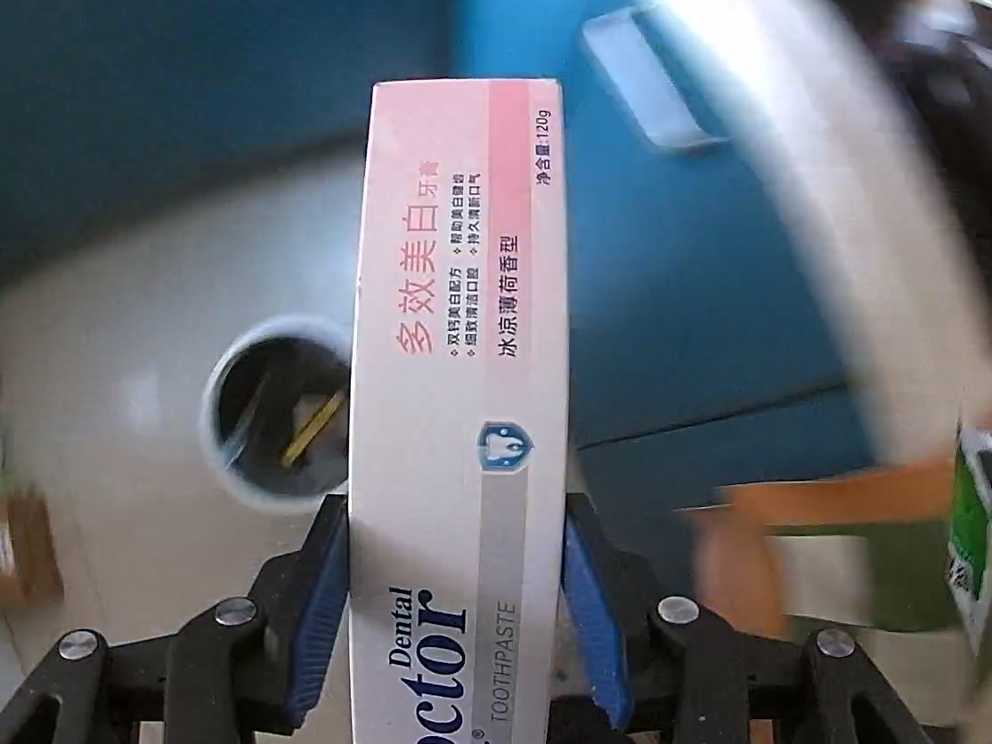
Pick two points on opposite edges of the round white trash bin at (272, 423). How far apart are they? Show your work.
Real span ≈ 24.6 cm
Edge pixels: (274, 506), (278, 320)
Span in the image = √((278 − 274)² + (506 − 320)²) = 186 px
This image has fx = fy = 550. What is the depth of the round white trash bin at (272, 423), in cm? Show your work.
Distance = focal length × real span ÷ span in the image = 550 × 24.6 ÷ 186 = 72.7 cm
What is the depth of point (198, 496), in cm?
85.3
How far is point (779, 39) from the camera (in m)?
0.258
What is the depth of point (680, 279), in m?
0.408
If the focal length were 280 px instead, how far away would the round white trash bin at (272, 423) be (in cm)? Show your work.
Distance = focal length × real span ÷ span in the image = 280 × 24.6 ÷ 186 = 37.0 cm
